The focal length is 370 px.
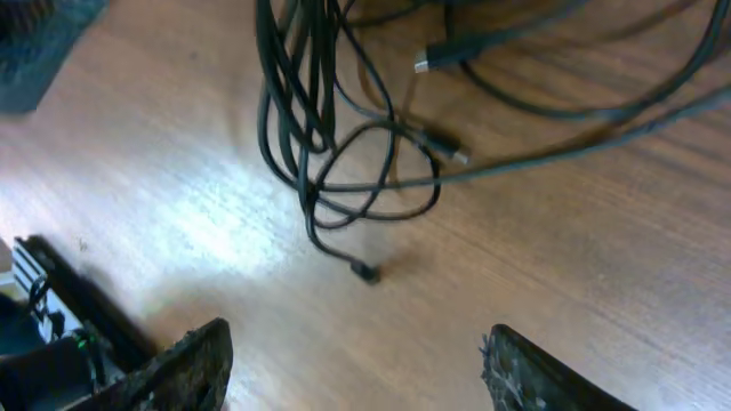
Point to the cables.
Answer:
(308, 136)

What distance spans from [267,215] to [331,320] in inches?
3.35

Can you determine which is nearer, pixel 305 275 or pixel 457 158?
pixel 457 158

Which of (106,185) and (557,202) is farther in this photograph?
(106,185)

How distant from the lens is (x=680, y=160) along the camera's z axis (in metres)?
0.147

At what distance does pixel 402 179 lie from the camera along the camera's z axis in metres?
0.208

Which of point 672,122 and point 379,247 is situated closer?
point 672,122

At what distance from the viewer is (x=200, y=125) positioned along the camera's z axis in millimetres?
288

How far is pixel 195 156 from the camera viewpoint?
0.964ft

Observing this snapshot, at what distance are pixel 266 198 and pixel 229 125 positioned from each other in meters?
0.063

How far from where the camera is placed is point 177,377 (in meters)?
0.067

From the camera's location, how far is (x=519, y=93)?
17.4 cm

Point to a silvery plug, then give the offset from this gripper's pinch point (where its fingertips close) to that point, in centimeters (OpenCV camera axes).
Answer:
(423, 63), offset (3.1, -10.6, 9.3)

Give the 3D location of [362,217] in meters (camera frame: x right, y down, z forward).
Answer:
(0.000, 0.008, 0.223)

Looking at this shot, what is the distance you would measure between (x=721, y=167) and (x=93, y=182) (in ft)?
1.573

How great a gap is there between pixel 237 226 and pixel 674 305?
259 mm

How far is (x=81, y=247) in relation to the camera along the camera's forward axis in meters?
0.407

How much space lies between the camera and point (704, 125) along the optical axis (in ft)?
0.468

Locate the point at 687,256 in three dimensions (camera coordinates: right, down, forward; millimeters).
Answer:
(132, 21, 149)
